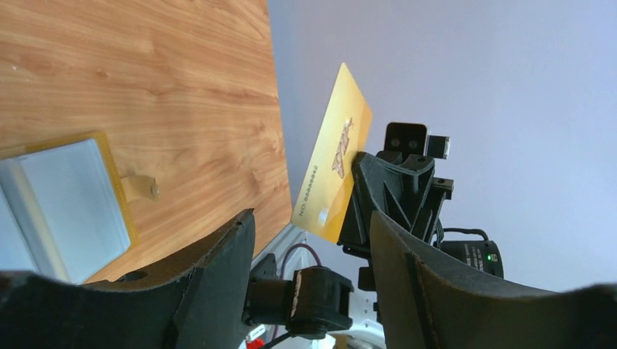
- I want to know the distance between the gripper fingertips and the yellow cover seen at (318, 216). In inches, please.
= 0.4
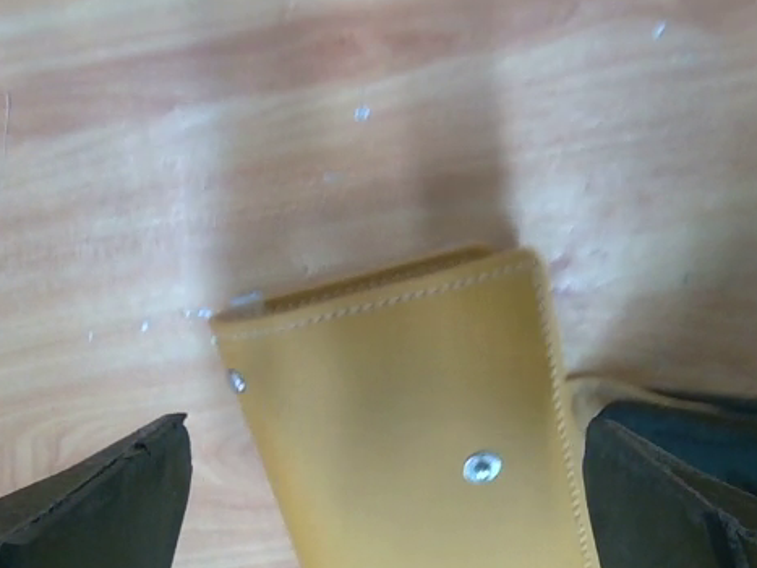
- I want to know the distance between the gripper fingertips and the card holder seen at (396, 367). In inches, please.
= 0.9
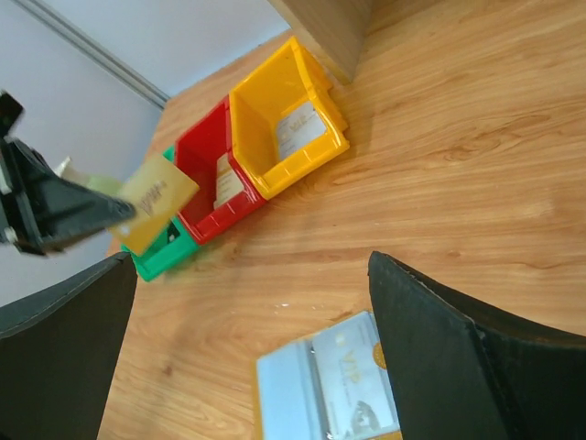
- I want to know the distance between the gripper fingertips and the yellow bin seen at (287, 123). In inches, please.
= 17.2
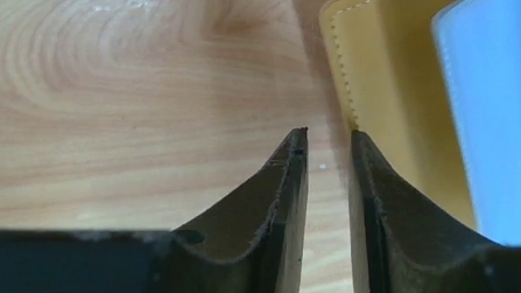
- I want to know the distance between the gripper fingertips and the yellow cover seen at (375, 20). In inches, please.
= 1.5
